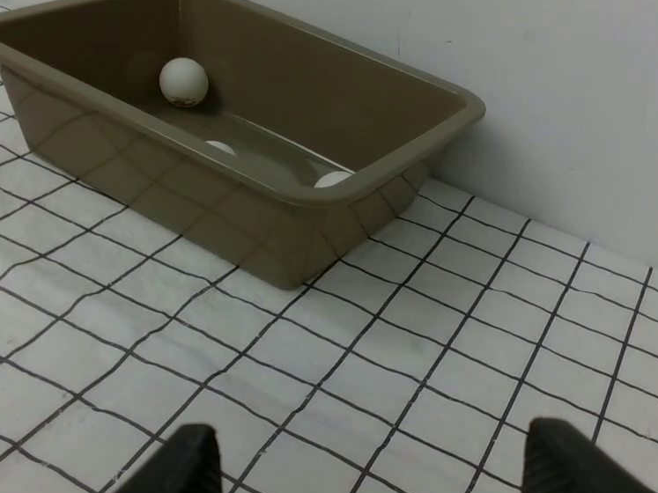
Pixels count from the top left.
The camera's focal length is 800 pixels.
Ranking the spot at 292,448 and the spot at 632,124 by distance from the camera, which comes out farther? The spot at 632,124.
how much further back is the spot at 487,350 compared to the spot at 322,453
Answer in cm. 8.7 centimetres.
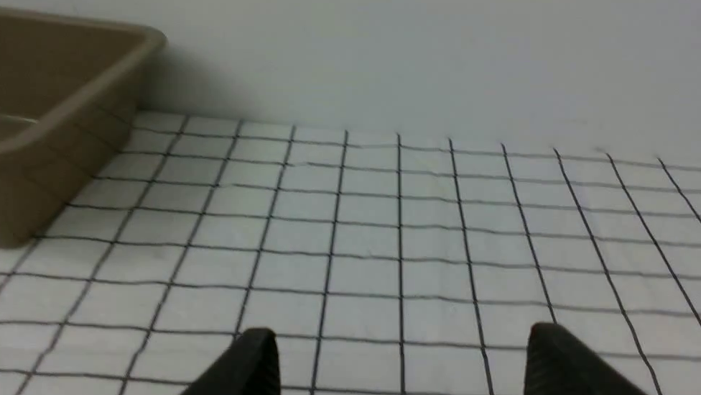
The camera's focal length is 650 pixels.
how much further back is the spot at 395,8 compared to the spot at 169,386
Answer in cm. 19.4 centimetres.
